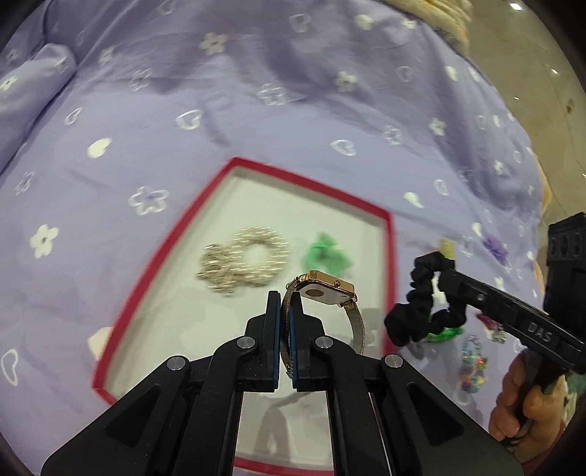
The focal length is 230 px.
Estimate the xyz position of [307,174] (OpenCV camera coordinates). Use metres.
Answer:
(0.032, -0.088, 0.288)

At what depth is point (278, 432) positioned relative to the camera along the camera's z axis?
0.412 feet

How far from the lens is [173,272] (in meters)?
0.183

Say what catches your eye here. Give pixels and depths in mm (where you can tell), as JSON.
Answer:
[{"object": "scrunchie", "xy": [421, 304], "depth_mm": 139}, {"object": "rose-gold watch", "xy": [326, 291], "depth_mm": 119}, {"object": "green hair tie", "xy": [324, 253]}, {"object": "purple bedspread", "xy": [256, 110], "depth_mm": 303}, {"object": "red-rimmed white tray", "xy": [388, 256], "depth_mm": 231}, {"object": "beaded bracelet", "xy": [473, 363]}]

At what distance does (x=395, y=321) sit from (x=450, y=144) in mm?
477

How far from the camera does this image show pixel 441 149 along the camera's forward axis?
1.294ft

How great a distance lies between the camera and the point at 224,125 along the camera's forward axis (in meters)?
0.282

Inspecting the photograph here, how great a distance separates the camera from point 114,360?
117 millimetres

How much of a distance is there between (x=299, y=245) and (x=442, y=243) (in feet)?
0.686

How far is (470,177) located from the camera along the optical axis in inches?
15.89

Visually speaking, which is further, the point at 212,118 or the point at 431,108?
the point at 431,108

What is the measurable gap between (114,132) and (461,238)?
1.920 feet

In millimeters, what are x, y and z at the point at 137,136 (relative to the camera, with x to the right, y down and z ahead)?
(-202, -146, 243)

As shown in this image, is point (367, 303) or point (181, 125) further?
point (181, 125)

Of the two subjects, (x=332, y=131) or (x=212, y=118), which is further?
(x=332, y=131)

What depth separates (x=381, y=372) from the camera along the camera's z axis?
0.063 metres

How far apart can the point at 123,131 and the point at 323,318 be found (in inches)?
13.93

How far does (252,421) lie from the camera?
0.421 feet
